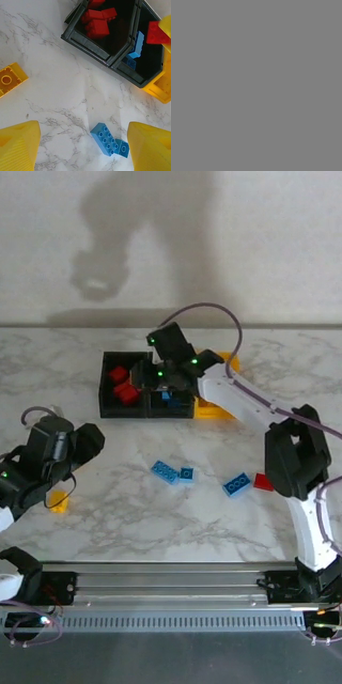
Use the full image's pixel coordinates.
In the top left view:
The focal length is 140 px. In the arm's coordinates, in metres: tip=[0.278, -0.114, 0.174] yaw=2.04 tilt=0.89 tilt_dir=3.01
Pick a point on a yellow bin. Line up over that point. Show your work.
Yellow bin: pixel (168, 87)
Going straight down, the gripper lands at: (26, 116)
Offset right in the picture: about 0.364 m
Offset up in the picture: about 0.080 m
Picture right, in the arm's axes = (cos(yaw), sin(yaw)) = (cos(2.04), sin(2.04)) = (-0.452, 0.892)
Picture up, in the arm's axes = (-sin(yaw), cos(yaw)) = (-0.892, -0.452)
Move = offset right * picture right + offset up * picture up = 0.364 * (-0.452, 0.892) + 0.080 * (-0.892, -0.452) = (-0.236, 0.289) m
Goal = tip + move = (0.278, -0.114) + (-0.236, 0.289) = (0.042, 0.175) m
Length of the move = sqrt((-0.236)^2 + 0.289^2) = 0.373 m
Lined up before the move (within 0.02 m)? 0.373 >= 0.02, so no
